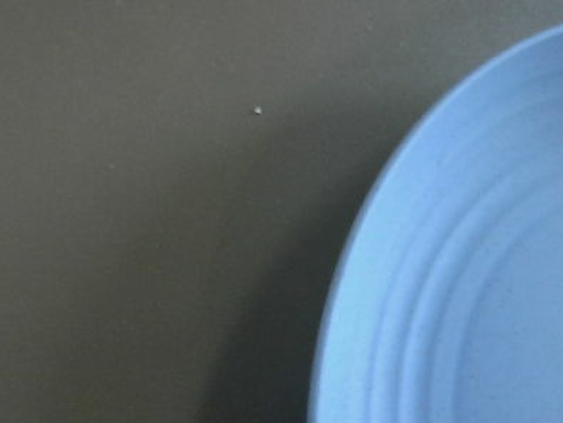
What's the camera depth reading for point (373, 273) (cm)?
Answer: 17.2 centimetres.
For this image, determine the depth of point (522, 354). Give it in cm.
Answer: 18.2 centimetres.
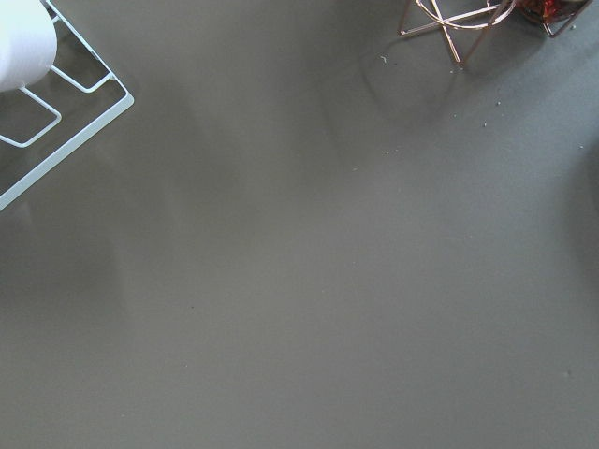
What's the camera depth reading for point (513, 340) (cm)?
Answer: 35.1 centimetres.
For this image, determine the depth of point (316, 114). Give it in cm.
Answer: 38.2 centimetres.
